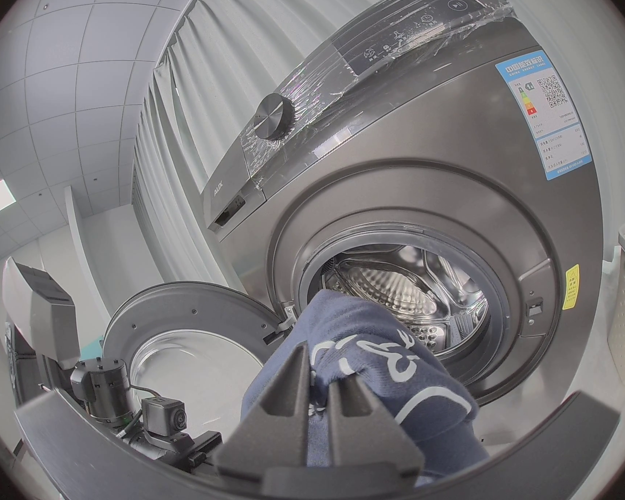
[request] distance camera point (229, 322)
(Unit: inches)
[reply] 12.5
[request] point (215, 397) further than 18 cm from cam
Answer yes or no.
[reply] Yes.
